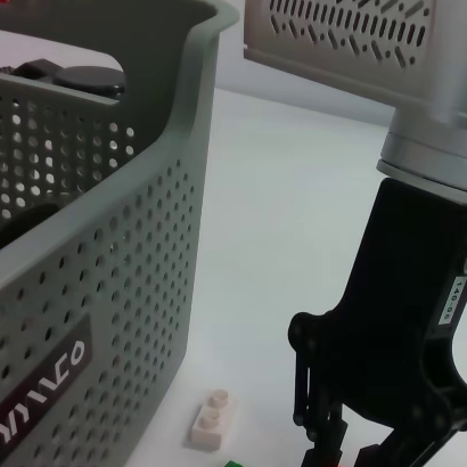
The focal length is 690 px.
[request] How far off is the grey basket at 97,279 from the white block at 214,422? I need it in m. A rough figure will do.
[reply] 0.13 m.
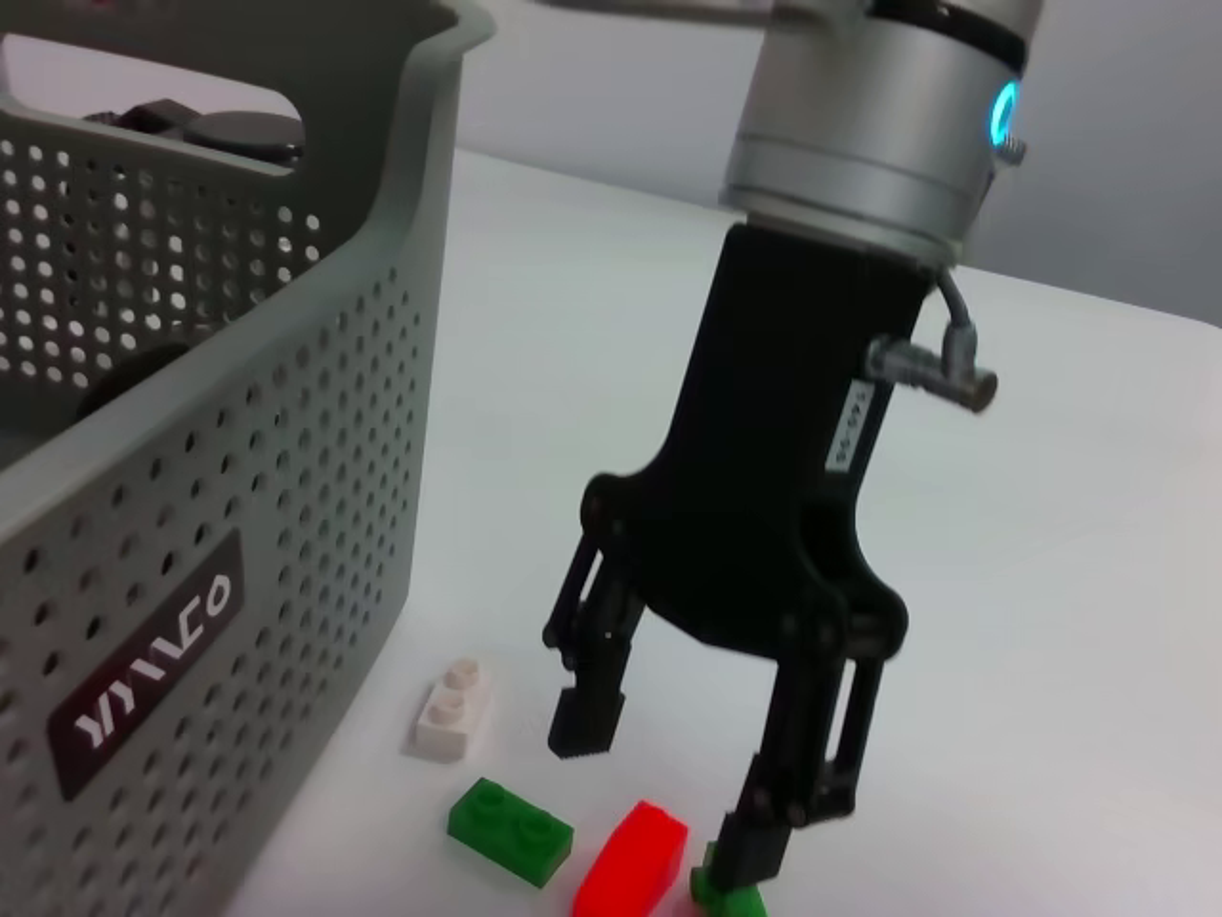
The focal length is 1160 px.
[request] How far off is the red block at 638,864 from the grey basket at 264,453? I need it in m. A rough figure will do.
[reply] 0.14 m.
